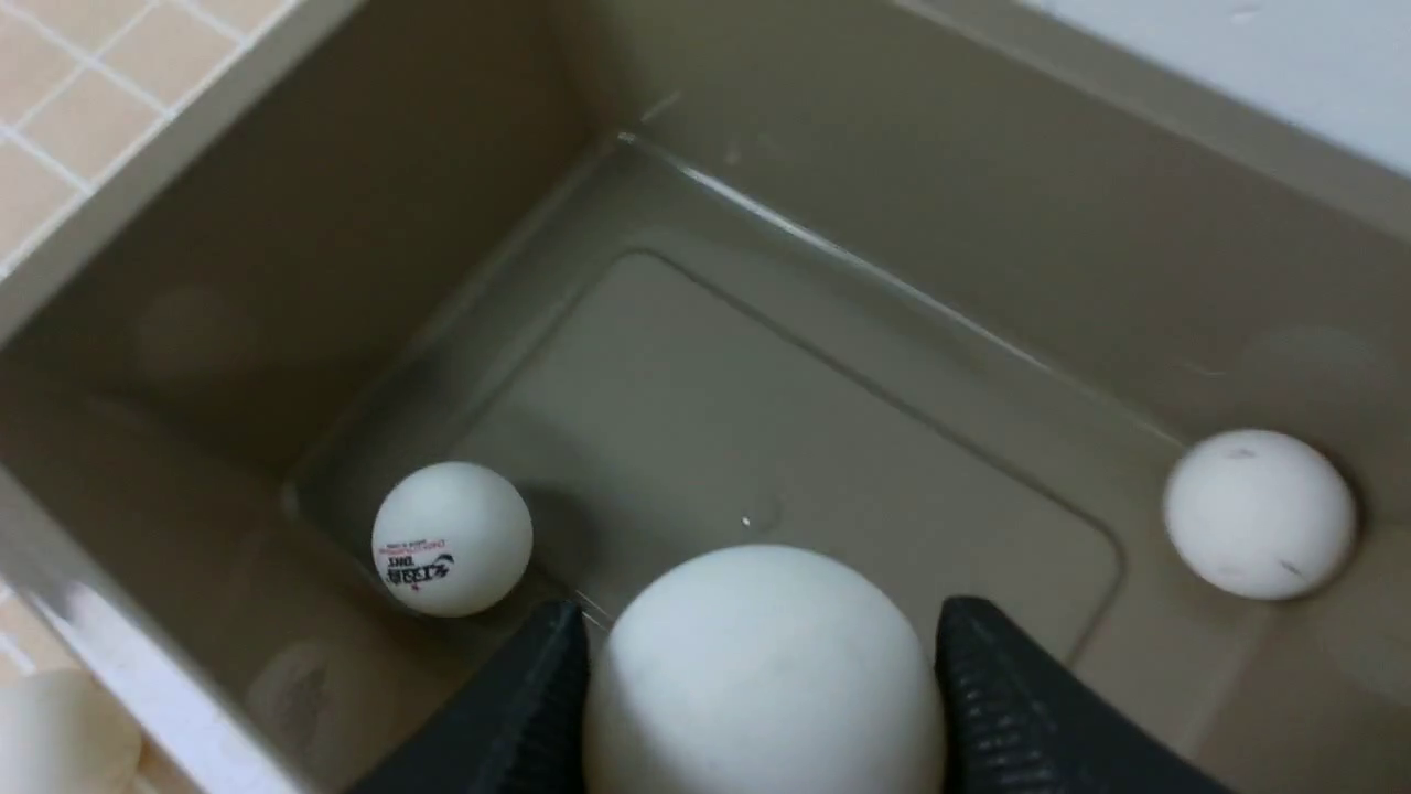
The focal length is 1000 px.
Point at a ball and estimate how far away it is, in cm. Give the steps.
Position in the image: (766, 693)
Opposite edges: (593, 669), (930, 669)
Apparent span = 930 - 593 = 337 px
Physical span: about 3.7 cm
Distance from the camera = focal length * physical span / apparent span = 1000 * 3.7 / 337 = 11.0 cm
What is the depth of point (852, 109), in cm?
26.8
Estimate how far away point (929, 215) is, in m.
0.277
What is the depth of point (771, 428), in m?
0.287
